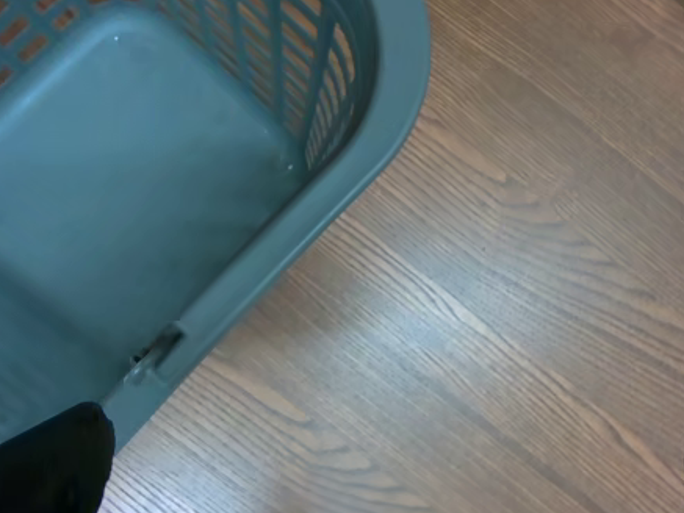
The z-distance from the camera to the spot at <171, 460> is 44.8 cm.
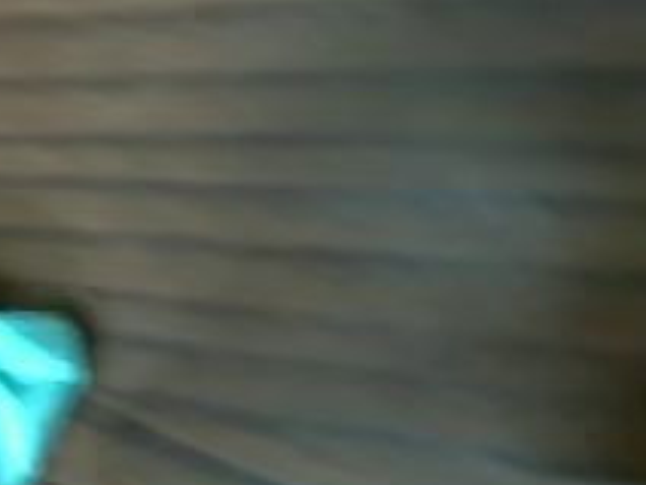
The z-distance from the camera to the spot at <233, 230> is 12.7 cm.
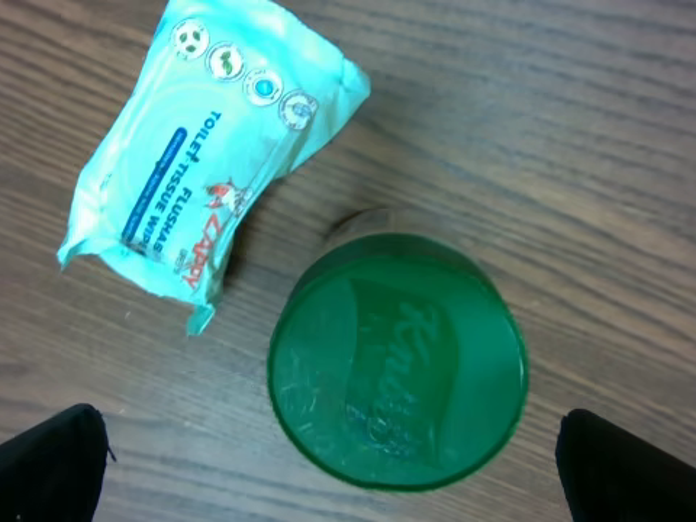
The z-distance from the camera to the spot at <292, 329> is 11.5 cm.
